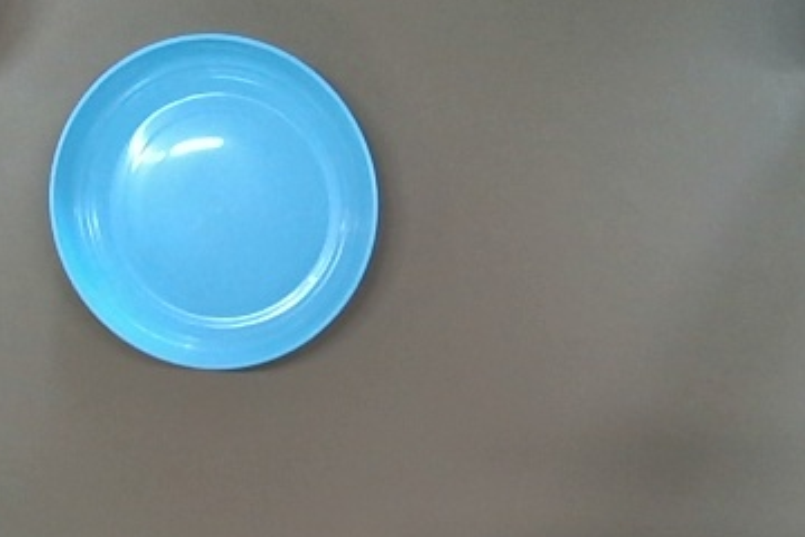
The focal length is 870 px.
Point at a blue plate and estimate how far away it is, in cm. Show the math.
Pixel: (215, 200)
Edge pixels: (214, 34), (214, 370)
Size in the image = 370 - 34 = 336 px
Physical size ≈ 20.1 cm
Distance = focal length * physical size / size in the image = 870 * 20.1 / 336 = 52.0 cm
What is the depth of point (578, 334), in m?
0.552
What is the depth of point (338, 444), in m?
0.568
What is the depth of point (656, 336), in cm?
55.1
